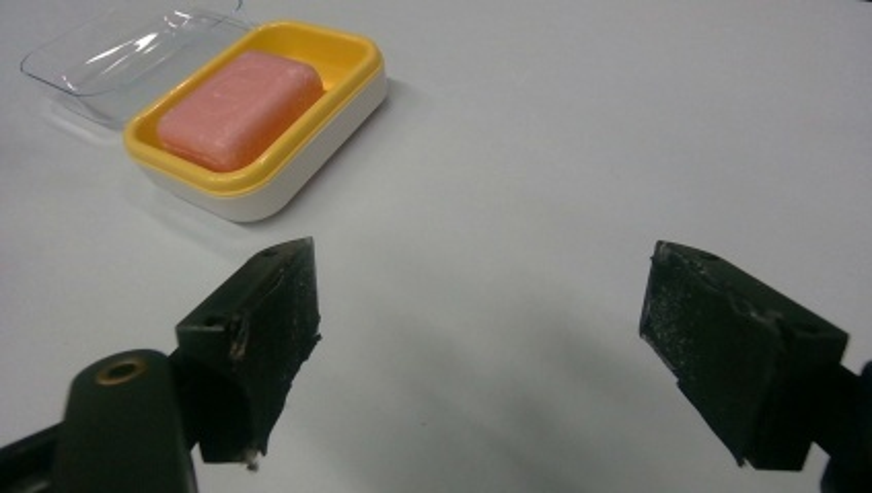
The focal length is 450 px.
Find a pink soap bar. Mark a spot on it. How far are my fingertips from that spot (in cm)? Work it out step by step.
Where the fingertips would meet: pixel (470, 272), depth: about 11.2 cm
Pink soap bar: pixel (243, 107), depth: about 22.1 cm
Forward = object depth - fingertip depth = 22.1 - 11.2 = 10.9 cm
Right of the fingertips: about -10.4 cm
Down from the fingertips: about -7.5 cm
Total distance = sqrt(forward^2 + right^2 + down^2) = sqrt(10.9^2 + (-10.4)^2 + (-7.5)^2) = 16.8 cm
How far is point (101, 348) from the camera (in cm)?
19.6
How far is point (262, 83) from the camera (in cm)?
23.2
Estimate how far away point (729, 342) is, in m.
0.073
